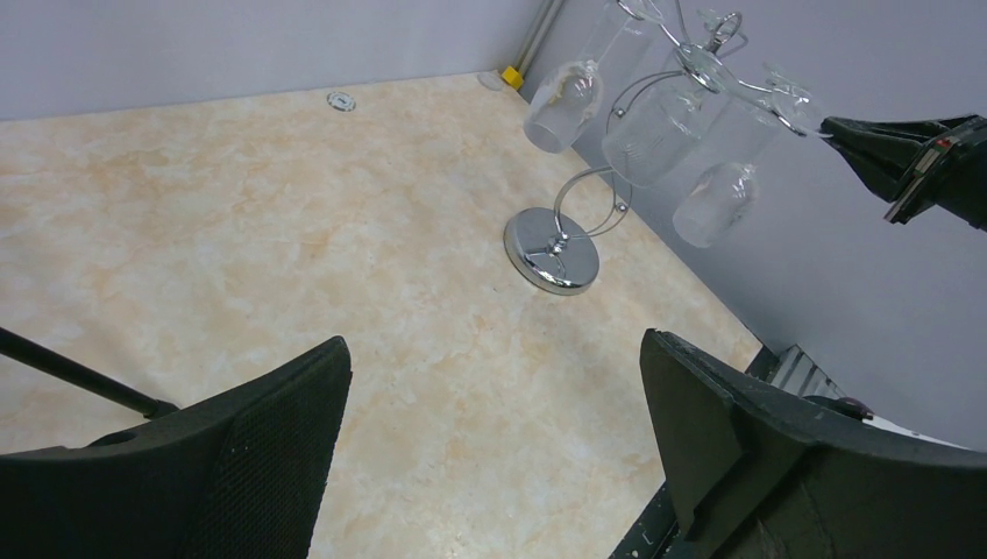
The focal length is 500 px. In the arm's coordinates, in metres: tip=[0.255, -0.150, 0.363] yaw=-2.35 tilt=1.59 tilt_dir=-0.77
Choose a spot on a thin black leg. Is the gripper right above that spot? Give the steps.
Thin black leg: at (19, 348)
Going straight down, the gripper lands: below the picture
Gap right in the picture ≈ -0.219 m
Gap up in the picture ≈ 0.080 m
Picture right, in the arm's axes = (cos(yaw), sin(yaw)) = (cos(-2.35), sin(-2.35)) = (-0.703, -0.711)
Picture up, in the arm's axes = (-sin(yaw), cos(yaw)) = (0.711, -0.703)
Move = gap right × picture right + gap up × picture up = -0.219 × (-0.703, -0.711) + 0.080 × (0.711, -0.703) = (0.211, 0.099) m
Target = tip + move = (0.255, -0.150) + (0.211, 0.099) = (0.466, -0.051) m
Length of the move = √(0.211² + 0.099²) = 0.233 m
Lined up (within 0.02 m)? 0.233 ≥ 0.02, so no
